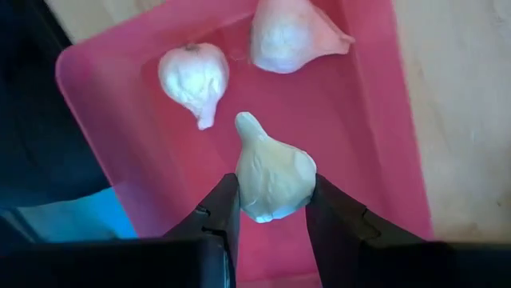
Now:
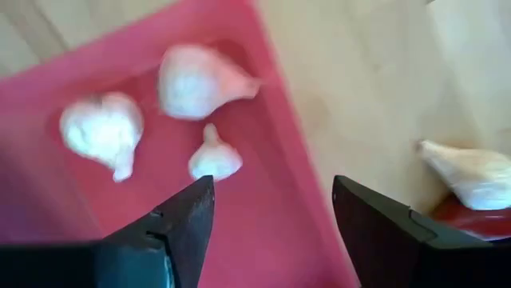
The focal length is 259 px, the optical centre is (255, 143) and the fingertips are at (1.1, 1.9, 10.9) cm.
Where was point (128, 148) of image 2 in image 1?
[215, 98]
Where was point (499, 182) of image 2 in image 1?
out of view
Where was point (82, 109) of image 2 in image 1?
[182, 54]
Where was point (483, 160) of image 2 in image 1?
out of view
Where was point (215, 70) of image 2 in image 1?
[312, 21]
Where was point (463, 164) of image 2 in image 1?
out of view
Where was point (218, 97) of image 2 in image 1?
[311, 50]
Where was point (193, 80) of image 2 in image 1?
[289, 30]
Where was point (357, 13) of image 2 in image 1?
out of view
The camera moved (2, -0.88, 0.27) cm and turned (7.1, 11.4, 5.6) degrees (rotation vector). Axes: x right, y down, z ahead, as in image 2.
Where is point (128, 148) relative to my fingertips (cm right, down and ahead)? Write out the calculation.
Same point in image 1: (215, 98)
Lens distortion: small
Without the rotation = (215, 98) rotated by (-7.1, -11.4, -5.6) degrees = (158, 136)
Parallax in x = 158 - 128 = 30 px
Pixels from centre = 158 - 255 = -97 px
Depth = (focal length · move right - pixels from centre · move ahead) / parallax = (259 · 2 - (-97) · 0.27) / 30 = (518 - (-26.19)) / 30 = 544.19 / 30 = 18.1 cm
Right of the camera = (x - centre x) · depth / focal length = (128 - 255) · 18.1 / 259 = -8.9 cm
Down from the camera = (y - centre y) · depth / focal length = (148 - 143) · 18.1 / 259 = 0.3 cm
From the fingertips = (right, down, depth) - fingertips = (-8.9, 0.3, 18.1) - (1.1, 1.9, 10.9) = (-10.0, -1.6, 7.2) cm
Between the fingers? no
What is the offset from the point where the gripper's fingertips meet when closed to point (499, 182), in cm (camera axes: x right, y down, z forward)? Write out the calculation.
Same point in image 1: out of view, so can't triangulate
Depth by eye ≈ 18.6 cm
Right of the camera ≈ 17.7 cm
Down from the camera ≈ 2.8 cm
From the fingertips = (right, down, depth) - fingertips = (17.7, 2.8, 18.6) - (1.1, 1.9, 10.9) = (16.6, 0.9, 7.7) cm
Between the fingers? no
